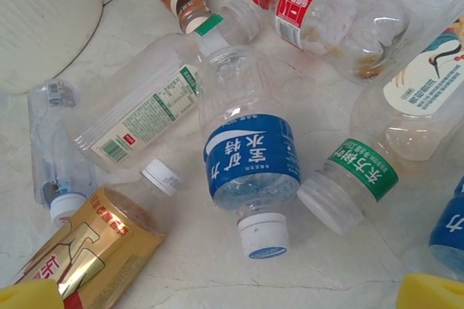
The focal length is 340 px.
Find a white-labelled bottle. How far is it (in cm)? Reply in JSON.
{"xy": [140, 114], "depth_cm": 29.3}
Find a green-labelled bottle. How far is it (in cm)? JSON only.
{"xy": [364, 169], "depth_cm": 19.2}
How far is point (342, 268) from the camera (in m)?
0.219
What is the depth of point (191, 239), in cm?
27.5
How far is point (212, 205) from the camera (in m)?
0.281
